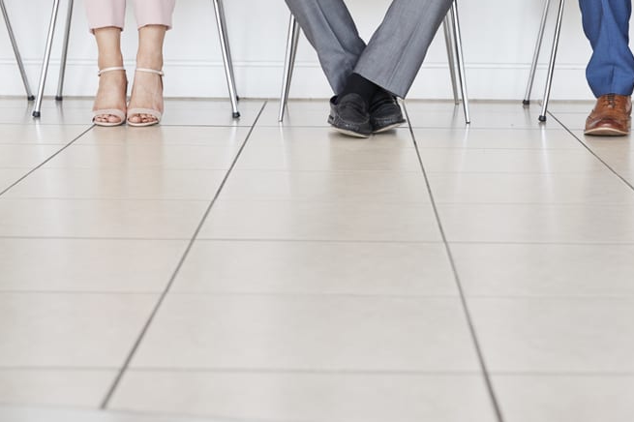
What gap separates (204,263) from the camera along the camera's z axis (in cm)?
142

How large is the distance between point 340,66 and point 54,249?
1176mm

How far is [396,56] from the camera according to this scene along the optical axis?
2.45 m

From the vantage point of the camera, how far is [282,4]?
3301 mm

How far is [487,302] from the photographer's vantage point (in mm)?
1251

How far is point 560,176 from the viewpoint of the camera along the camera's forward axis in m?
2.04

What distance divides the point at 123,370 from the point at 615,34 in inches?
73.0

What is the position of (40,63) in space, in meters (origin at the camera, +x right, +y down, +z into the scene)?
(-0.82, -0.44, 3.37)

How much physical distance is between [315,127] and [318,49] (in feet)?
0.72

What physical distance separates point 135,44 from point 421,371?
2479 mm

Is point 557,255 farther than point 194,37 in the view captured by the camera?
No

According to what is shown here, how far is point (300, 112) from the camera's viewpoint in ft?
9.86

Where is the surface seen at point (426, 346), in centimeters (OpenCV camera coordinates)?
(11, 13, 110)

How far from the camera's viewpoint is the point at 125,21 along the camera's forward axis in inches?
128

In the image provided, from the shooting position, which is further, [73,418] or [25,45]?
[25,45]

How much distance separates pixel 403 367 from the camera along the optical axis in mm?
1040

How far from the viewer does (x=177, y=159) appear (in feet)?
7.30

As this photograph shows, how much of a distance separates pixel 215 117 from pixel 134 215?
3.98ft

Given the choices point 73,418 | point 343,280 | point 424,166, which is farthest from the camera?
point 424,166

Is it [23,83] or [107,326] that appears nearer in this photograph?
[107,326]

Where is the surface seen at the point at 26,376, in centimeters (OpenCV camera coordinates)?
(-26, 15, 103)

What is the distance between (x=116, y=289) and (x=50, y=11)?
7.18ft

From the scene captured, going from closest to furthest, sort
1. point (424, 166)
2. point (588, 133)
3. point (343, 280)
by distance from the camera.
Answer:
point (343, 280) → point (424, 166) → point (588, 133)
